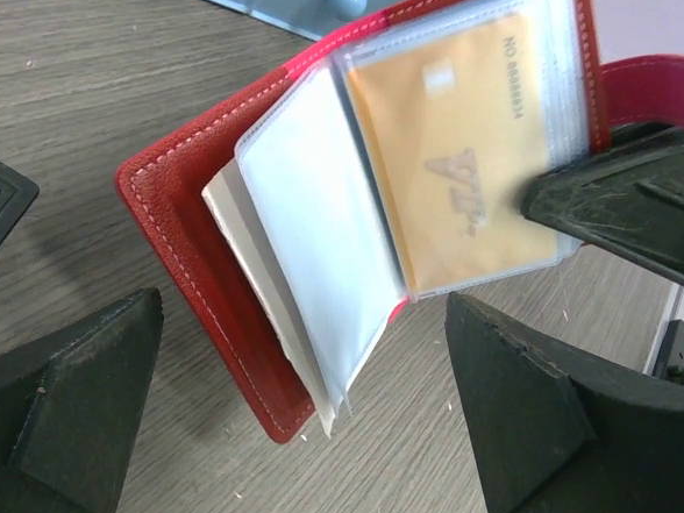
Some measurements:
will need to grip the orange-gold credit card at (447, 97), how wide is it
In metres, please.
0.054 m
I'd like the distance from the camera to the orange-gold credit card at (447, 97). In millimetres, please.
148 mm
